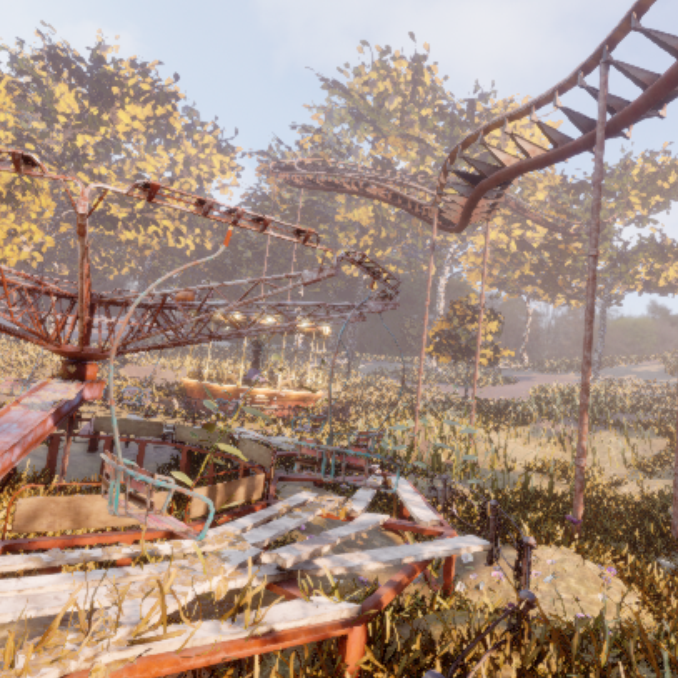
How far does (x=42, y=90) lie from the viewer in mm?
44614

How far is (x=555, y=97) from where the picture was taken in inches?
463

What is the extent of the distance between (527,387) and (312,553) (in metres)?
43.0

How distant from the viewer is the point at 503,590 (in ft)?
27.0

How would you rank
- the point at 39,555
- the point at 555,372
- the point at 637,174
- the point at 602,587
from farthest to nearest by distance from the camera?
the point at 555,372 > the point at 637,174 > the point at 602,587 > the point at 39,555

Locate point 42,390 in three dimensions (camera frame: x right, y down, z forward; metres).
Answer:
(-4.29, 0.72, 7.88)

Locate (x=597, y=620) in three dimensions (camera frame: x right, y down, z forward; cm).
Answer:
(243, 262, 509)

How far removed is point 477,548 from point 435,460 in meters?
9.44

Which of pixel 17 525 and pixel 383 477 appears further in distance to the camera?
pixel 383 477

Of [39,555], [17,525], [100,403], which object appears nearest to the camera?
[39,555]

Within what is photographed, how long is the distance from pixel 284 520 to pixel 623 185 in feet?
152

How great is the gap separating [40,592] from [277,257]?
67329 millimetres

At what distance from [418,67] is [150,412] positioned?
5814cm

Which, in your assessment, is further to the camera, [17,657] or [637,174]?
[637,174]

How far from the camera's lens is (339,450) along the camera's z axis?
6223 millimetres

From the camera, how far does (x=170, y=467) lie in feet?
43.8

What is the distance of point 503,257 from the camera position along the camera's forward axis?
5872 cm

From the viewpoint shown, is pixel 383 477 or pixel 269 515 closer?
pixel 269 515

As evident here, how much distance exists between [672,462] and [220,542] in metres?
18.2

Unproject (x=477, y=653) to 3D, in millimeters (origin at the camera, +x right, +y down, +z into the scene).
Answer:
(1142, 2570, 4494)

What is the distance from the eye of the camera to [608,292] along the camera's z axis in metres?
48.2

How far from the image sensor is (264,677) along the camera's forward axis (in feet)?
14.8

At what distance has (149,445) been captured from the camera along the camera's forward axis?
52.8ft
